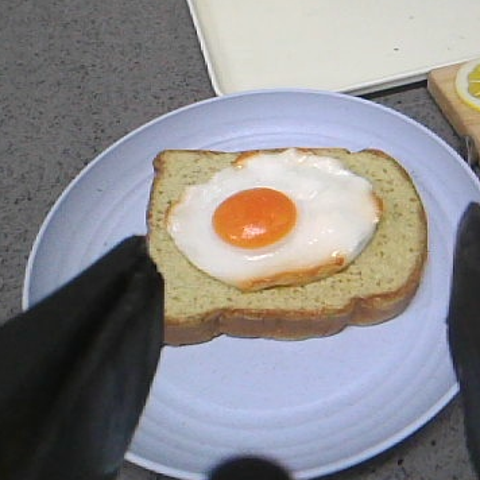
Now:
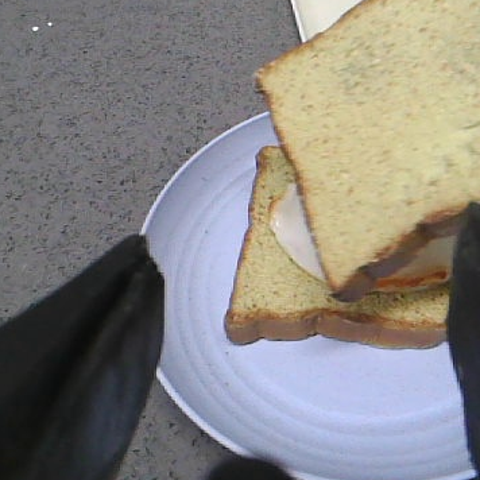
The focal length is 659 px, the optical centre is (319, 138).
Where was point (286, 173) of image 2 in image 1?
[184, 176]
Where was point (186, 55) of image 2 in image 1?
[81, 65]
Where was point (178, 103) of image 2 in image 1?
[74, 114]
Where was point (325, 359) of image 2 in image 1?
[231, 358]
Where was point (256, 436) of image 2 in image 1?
[160, 444]
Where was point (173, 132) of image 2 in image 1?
[69, 145]
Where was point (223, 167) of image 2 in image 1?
[119, 176]
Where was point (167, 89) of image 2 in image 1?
[62, 101]
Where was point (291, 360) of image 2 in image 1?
[197, 364]
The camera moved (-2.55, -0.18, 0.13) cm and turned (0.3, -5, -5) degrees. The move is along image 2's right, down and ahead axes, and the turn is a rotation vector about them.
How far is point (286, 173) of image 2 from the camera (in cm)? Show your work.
Same point in image 1: (184, 176)
Lens distortion: small
Corrected for the turn = (184, 176) rotated by (-0.3, 5, 5) degrees = (240, 170)
Shift in x = 240 - 286 = -46 px
Pixels from centre = 240 - 319 = -79 px
Depth = (focal length * move right - pixels from centre * move ahead) / shift = (659 * (-2.55) - (-79) * 0.13) / (-46) = (-1680.45 - (-10.27)) / (-46) = -1670.18 / (-46) = 36.3 cm
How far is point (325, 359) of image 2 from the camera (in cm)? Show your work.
Same point in image 1: (231, 358)
Lens distortion: small
Corrected for the turn = (231, 358) rotated by (-0.3, 5, 5) degrees = (270, 354)
Shift in x = 270 - 325 = -55 px
Pixels from centre = 270 - 319 = -49 px
Depth = (focal length * move right - pixels from centre * move ahead) / shift = (659 * (-2.55) - (-49) * 0.13) / (-55) = (-1680.45 - (-6.37)) / (-55) = -1674.08 / (-55) = 30.4 cm
